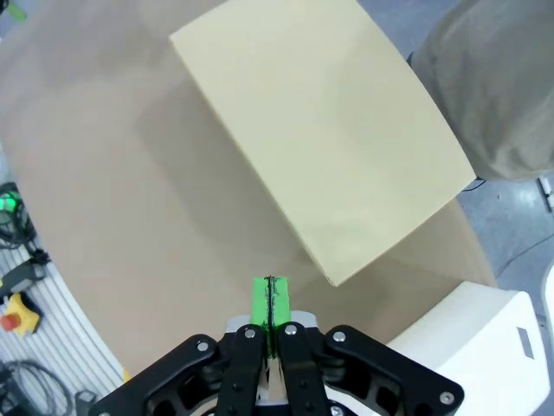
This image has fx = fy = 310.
Point (325, 198) is less than 20 cm from camera, true? Yes or no? -> no
What depth does the camera see point (525, 135) at? Give it in centimeters. Digits only. -> 35.3
Could you estimate how far point (324, 52) is from the camera? Give it in centimeters. Digits only. -> 30.9
i need the depth for point (449, 354)
Give it in centimeters. Digits only. -> 30.3
Is the camera closer to point (335, 258) than to point (26, 153)? Yes or no? -> yes
What's the distance from my viewpoint to point (516, 213)? Give it in centimeters. Digits only. -> 131.8
